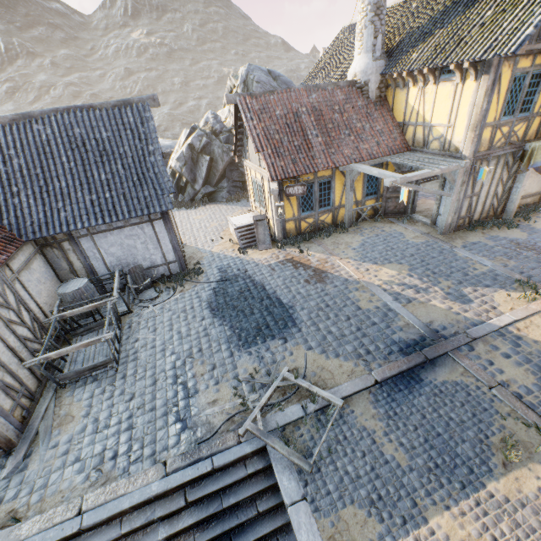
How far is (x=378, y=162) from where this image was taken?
11680 millimetres

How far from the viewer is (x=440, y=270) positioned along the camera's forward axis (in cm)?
925

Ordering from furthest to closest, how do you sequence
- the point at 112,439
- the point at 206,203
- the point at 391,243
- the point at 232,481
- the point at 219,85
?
the point at 219,85 → the point at 206,203 → the point at 391,243 → the point at 112,439 → the point at 232,481

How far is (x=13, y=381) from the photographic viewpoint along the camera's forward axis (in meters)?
6.18

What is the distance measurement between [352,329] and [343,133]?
27.8ft

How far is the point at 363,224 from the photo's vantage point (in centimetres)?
1295

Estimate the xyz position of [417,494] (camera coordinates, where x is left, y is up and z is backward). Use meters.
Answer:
(-2.39, -3.66, -4.41)

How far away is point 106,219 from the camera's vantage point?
27.4ft

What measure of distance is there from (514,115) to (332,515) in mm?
13022

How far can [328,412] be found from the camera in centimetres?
557

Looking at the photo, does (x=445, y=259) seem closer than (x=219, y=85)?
Yes

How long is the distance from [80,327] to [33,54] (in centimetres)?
8944

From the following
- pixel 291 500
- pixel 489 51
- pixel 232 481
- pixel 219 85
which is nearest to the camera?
pixel 291 500

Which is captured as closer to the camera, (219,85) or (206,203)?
(206,203)

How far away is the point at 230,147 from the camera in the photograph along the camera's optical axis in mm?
18000

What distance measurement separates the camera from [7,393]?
5.89 m

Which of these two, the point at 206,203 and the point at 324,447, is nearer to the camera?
the point at 324,447

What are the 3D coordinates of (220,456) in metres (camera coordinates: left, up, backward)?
(0.96, -3.56, -5.18)

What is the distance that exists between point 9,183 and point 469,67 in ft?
47.3

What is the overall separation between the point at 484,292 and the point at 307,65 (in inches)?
3518

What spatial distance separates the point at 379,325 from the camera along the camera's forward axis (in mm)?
7496

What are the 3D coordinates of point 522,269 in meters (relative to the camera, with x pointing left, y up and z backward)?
(-8.23, 0.04, -8.82)

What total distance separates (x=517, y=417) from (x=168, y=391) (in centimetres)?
733
